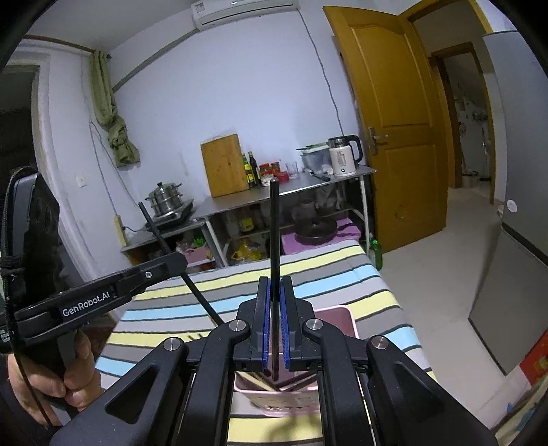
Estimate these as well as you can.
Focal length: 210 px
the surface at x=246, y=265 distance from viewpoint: 0.65 meters
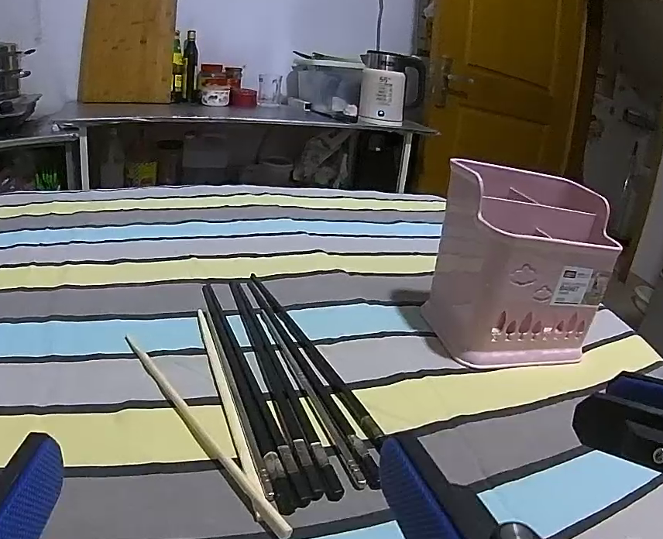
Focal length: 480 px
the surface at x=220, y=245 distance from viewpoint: 0.50 meters
